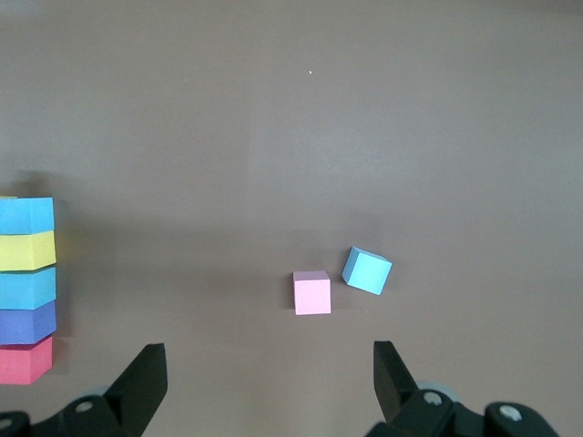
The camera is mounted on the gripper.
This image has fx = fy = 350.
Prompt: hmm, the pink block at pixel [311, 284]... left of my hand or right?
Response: Right

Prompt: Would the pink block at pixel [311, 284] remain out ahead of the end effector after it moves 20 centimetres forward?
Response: Yes

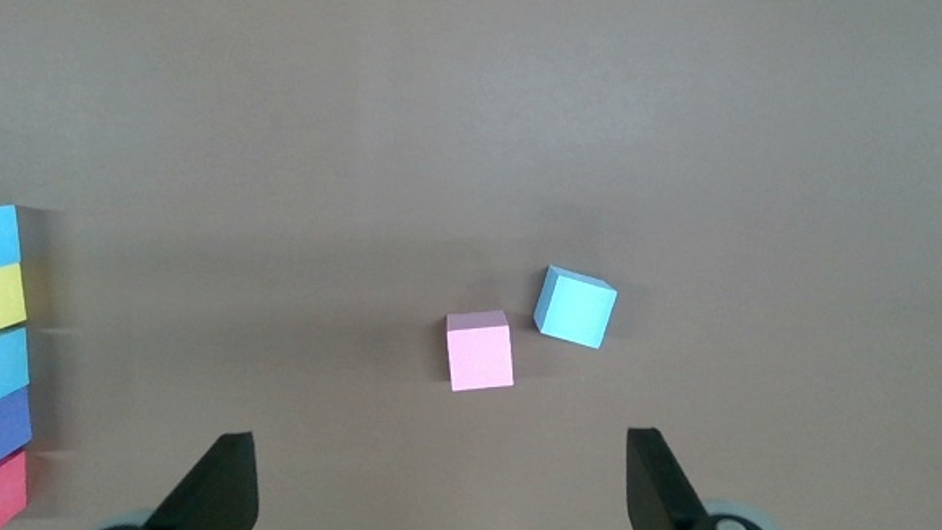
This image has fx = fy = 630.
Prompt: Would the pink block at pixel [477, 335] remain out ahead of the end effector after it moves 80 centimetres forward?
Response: No

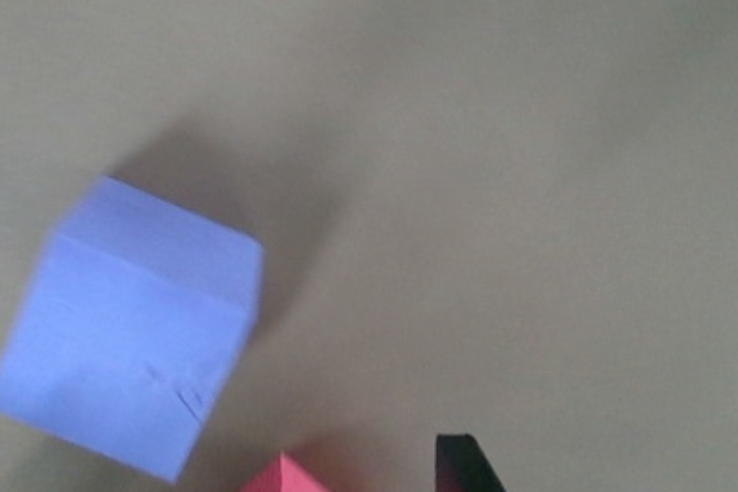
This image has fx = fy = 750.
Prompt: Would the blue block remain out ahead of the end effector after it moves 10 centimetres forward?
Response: No

